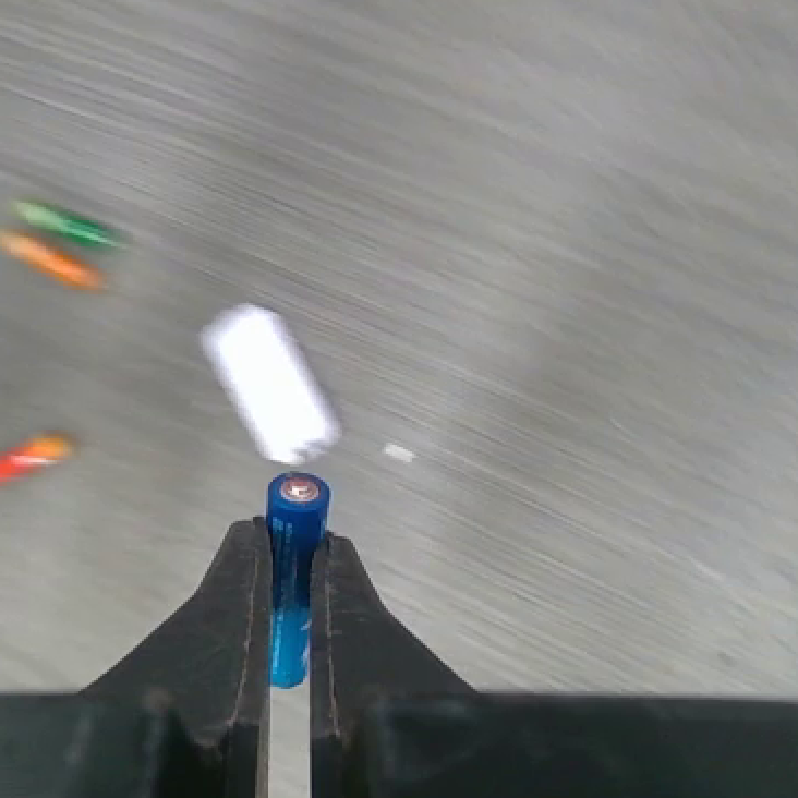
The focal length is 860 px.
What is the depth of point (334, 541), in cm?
13.7
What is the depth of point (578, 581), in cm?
31.2
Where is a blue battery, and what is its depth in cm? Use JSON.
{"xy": [299, 500], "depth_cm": 14.1}
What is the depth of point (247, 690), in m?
0.088
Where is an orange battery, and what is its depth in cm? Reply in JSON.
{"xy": [18, 245], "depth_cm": 36.0}
